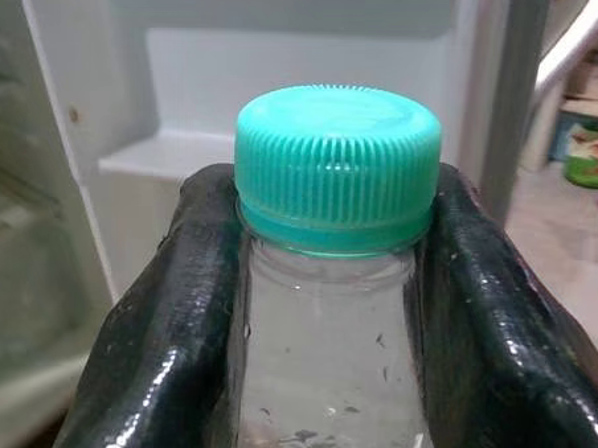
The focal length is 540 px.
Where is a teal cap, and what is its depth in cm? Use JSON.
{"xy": [338, 161], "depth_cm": 6.7}
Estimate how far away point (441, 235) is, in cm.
7.4
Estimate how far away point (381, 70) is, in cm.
42.1
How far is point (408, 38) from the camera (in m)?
0.399
